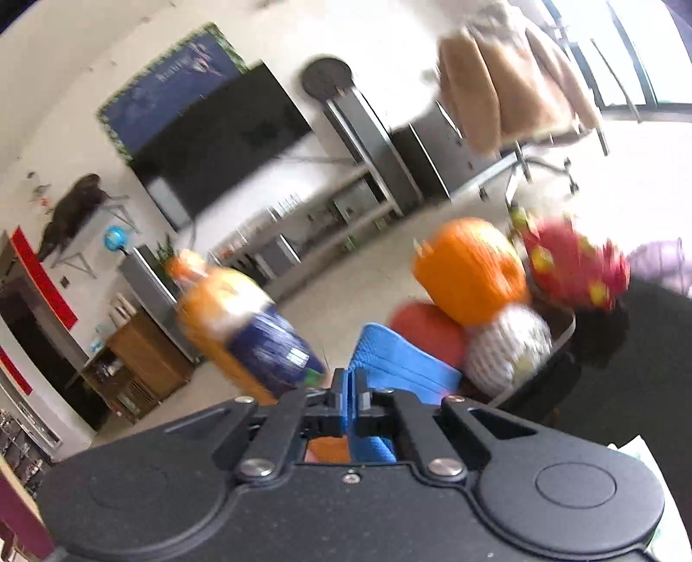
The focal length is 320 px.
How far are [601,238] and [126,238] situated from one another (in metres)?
2.518

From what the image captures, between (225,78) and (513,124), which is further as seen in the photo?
(225,78)

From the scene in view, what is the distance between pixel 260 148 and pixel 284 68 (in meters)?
0.633

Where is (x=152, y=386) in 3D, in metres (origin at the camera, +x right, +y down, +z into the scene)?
(-1.466, 0.625, 1.984)

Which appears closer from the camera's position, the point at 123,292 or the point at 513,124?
the point at 513,124

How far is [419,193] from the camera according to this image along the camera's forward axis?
2121 mm

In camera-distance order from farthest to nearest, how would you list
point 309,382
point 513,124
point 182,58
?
point 182,58 → point 513,124 → point 309,382

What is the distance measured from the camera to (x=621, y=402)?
21.1cm

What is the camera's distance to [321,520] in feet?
0.143

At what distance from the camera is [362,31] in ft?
5.903

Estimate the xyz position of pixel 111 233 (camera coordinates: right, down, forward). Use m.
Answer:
(-1.716, -0.483, 1.791)

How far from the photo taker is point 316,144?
2032 millimetres

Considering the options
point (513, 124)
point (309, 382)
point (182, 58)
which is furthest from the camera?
point (182, 58)

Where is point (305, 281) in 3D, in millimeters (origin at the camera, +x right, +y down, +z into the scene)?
(-335, -138, 2271)

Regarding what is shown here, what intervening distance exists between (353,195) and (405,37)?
1.418 meters

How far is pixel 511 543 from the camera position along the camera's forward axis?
0.035 metres

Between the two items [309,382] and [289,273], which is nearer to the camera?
[309,382]

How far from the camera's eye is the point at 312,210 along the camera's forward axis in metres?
2.180

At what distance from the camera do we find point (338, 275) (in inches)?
79.49

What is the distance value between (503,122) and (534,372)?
3.767 ft

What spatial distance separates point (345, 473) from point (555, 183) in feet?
5.625

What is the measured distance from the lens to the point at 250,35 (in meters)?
1.658

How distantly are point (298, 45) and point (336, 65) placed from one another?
0.341 m
